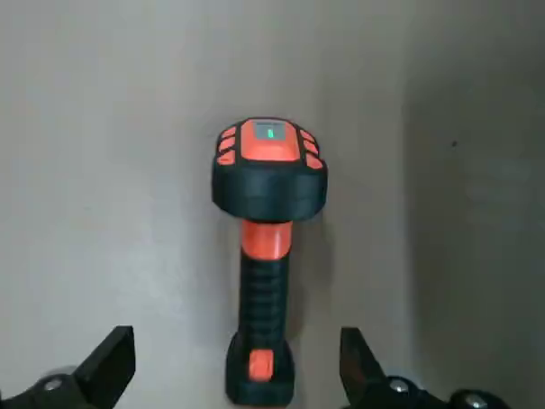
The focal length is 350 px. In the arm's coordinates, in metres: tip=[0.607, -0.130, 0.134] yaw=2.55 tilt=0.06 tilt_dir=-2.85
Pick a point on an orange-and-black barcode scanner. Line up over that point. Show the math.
Orange-and-black barcode scanner: at (269, 168)
Spot straight below the gripper: (243, 294)
Offset right in the image ≈ 0.015 m
Offset up in the image ≈ 0.075 m
Image right, in the arm's axes = (cos(yaw), sin(yaw)) = (cos(2.55), sin(2.55)) = (-0.830, 0.558)
Image up, in the arm's axes = (-sin(yaw), cos(yaw)) = (-0.558, -0.830)
Move = offset right × image right + offset up × image up = 0.015 × (-0.830, 0.558) + 0.075 × (-0.558, -0.830) = (-0.054, -0.054) m
Target = tip + move = (0.607, -0.130) + (-0.054, -0.054) = (0.553, -0.184) m
Distance to move = √((-0.054)² + (-0.054)²) = 0.076 m
Lined up to begin with (within 0.02 m)? 0.076 ≥ 0.02, so no
